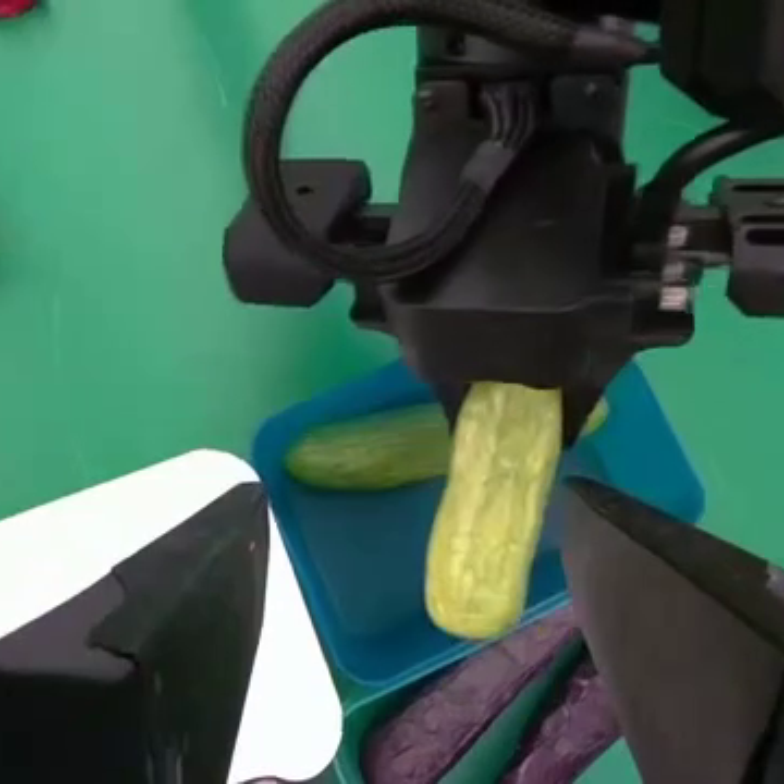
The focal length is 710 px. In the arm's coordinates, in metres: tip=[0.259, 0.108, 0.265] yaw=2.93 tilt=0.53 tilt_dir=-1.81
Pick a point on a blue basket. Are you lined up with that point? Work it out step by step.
Blue basket: pixel (327, 554)
Spot straight below the gripper: (355, 513)
Gap right in the picture ~ -0.015 m
Gap up in the picture ~ -0.022 m
Picture right, in the arm's axes = (cos(yaw), sin(yaw)) = (cos(2.93), sin(2.93)) = (-0.978, 0.210)
Picture up, in the arm's axes = (-sin(yaw), cos(yaw)) = (-0.210, -0.978)
Move = gap right * picture right + gap up * picture up = -0.015 * (-0.978, 0.210) + (-0.022) * (-0.210, -0.978) = (0.019, 0.018) m
New position = tip + move = (0.259, 0.108) + (0.019, 0.018) = (0.278, 0.126) m
Length of the move = sqrt(0.019**2 + 0.018**2) = 0.026 m
Lined up (within 0.02 m)? 0.026 >= 0.02, so no
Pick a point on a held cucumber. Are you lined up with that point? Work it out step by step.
Held cucumber: pixel (495, 512)
Spot straight below the gripper: (355, 513)
Gap right in the picture ~ 0.034 m
Gap up in the picture ~ 0.000 m
Picture right, in the arm's axes = (cos(yaw), sin(yaw)) = (cos(2.93), sin(2.93)) = (-0.978, 0.210)
Picture up, in the arm's axes = (-sin(yaw), cos(yaw)) = (-0.210, -0.978)
Move = gap right * picture right + gap up * picture up = 0.034 * (-0.978, 0.210) + 0.000 * (-0.210, -0.978) = (-0.033, 0.007) m
New position = tip + move = (0.259, 0.108) + (-0.033, 0.007) = (0.226, 0.115) m
Length of the move = sqrt((-0.033)**2 + 0.007**2) = 0.034 m
Lined up (within 0.02 m)? 0.034 >= 0.02, so no
